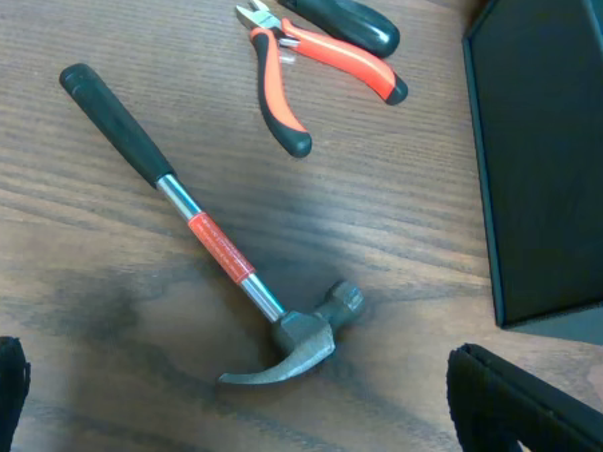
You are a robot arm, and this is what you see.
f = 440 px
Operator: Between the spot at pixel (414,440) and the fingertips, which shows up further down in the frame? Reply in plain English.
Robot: The spot at pixel (414,440) is further down in the frame.
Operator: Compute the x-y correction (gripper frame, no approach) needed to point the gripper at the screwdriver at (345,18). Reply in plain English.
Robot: Move the gripper 2.3 inches right and 2.5 inches up.
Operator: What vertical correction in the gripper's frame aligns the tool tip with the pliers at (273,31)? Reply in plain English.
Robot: For the arm to point straight at the pliers at (273,31), its up/down shift in the gripper's own frame is 2.2 inches up.
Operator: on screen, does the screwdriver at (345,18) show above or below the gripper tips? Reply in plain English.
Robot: In the shot, the screwdriver at (345,18) is above the gripper tips.
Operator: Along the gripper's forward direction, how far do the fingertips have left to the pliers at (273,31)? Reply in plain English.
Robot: Something like 7.6 inches.
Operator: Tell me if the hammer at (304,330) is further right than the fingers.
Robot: Yes.
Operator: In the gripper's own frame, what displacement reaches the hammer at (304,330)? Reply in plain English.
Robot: In the end effector's own frame, reaching the hammer at (304,330) takes a move of 1.0 inches right, 1.6 inches down and 2.3 inches forward.
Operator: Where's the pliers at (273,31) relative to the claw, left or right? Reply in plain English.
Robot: Right.
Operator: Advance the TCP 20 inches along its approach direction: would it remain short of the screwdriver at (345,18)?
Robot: No.
